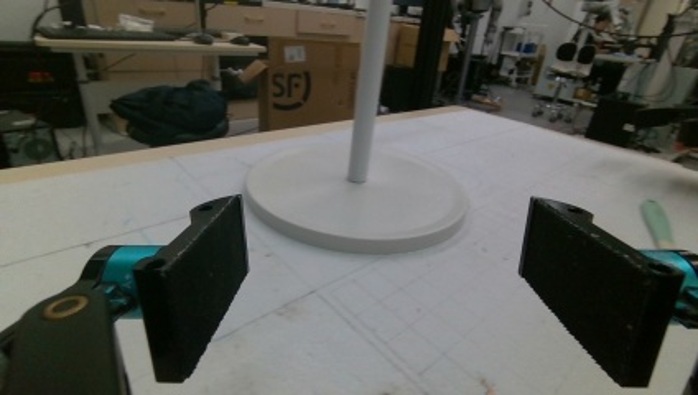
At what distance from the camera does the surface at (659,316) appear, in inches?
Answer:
2.5 inches
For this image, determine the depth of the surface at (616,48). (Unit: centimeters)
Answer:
394.3 centimeters
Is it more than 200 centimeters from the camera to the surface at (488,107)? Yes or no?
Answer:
Yes
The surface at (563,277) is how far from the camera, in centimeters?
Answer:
8.6 centimeters
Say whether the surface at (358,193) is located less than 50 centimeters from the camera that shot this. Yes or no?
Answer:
Yes
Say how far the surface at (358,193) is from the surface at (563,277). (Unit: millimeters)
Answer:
240 millimeters
